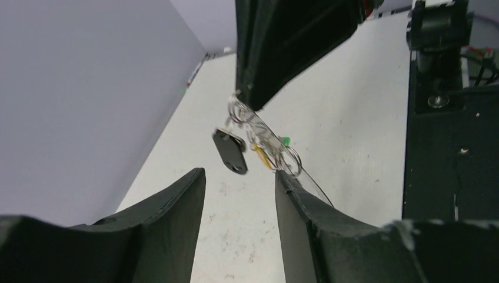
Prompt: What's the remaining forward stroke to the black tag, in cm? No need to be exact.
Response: 3cm

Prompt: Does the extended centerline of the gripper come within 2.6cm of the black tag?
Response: yes

